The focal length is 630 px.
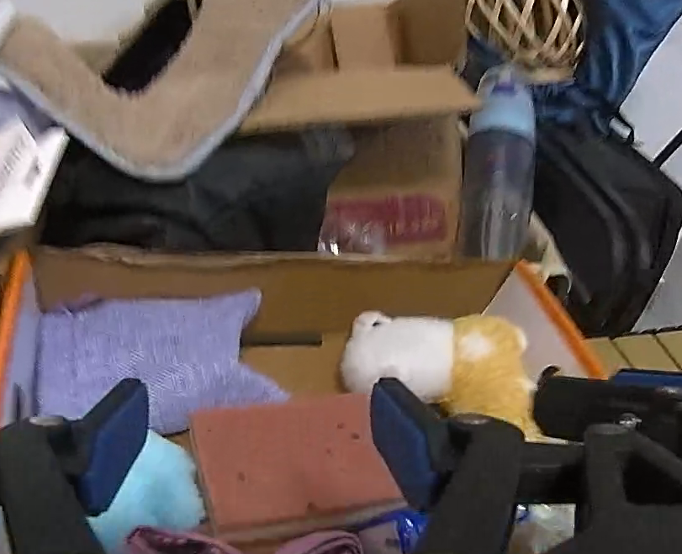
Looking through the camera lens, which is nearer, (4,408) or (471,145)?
(4,408)

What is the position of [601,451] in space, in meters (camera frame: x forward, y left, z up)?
(0.090, -0.041, -0.027)

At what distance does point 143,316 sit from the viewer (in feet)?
1.158

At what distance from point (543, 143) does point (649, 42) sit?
0.343m

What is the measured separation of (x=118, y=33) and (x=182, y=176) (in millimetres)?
518

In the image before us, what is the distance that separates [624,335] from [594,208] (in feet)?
0.378

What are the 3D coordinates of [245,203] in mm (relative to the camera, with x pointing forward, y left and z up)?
(420, 65, 49)

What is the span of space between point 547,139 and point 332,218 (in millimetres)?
253

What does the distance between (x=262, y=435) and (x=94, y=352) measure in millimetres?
109

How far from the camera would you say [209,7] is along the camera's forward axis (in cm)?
53.2

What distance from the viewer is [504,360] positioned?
1.208 feet

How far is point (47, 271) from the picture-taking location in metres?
0.338

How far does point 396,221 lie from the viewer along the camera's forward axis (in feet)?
1.916

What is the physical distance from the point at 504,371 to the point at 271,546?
6.72 inches

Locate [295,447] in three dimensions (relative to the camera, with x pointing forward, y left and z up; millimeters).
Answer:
(312, 22, -87)

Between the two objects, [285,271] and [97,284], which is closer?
[97,284]

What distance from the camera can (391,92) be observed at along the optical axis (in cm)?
50.6

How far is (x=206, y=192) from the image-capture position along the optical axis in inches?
16.38

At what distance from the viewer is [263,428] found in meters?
0.317

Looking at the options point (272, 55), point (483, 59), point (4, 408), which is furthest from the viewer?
point (483, 59)

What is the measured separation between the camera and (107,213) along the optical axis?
417mm

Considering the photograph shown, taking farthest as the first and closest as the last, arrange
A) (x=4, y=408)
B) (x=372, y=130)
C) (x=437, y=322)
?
(x=372, y=130) → (x=437, y=322) → (x=4, y=408)

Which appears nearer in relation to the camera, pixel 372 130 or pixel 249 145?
pixel 249 145
